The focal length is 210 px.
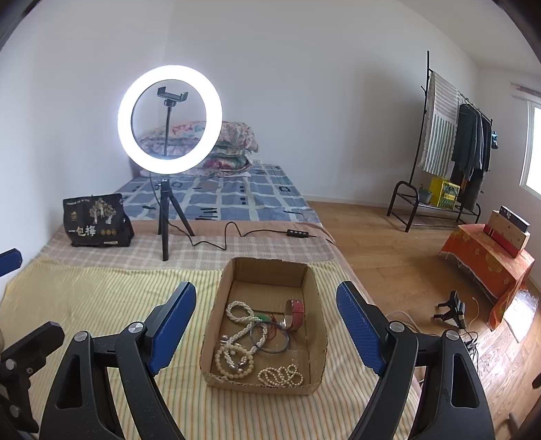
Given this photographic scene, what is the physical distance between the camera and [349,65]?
1.377 metres

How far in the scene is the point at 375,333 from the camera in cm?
7.0

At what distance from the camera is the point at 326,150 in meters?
1.725

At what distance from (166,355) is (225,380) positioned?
0.192 m

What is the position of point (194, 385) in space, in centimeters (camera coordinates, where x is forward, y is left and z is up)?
(23.0, 11.2, -24.4)

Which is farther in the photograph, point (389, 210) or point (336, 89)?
point (389, 210)

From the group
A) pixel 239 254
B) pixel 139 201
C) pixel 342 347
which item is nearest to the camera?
pixel 342 347

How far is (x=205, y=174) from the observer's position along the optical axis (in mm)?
1214

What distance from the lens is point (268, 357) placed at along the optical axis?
0.288 metres

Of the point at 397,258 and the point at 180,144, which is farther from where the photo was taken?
the point at 397,258

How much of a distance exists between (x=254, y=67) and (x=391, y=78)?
1.256 meters

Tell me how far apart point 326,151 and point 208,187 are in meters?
1.131

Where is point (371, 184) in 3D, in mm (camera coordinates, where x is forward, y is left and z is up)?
(1916, -997, 352)

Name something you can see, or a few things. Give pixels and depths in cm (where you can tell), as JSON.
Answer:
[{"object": "black snack bag", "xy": [96, 221], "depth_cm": 45.9}, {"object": "yellow striped cloth", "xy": [97, 301], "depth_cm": 31.7}, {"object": "shallow cardboard box", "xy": [316, 294], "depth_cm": 36.5}, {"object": "pearl bracelet", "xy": [281, 376]}, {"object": "red watch", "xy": [295, 313], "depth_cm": 32.2}, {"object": "tripod", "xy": [167, 204], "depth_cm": 49.7}]

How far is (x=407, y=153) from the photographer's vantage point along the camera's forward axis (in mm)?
1787

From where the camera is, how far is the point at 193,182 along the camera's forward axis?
1098 millimetres

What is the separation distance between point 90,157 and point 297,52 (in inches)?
63.04

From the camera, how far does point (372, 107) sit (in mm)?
1565
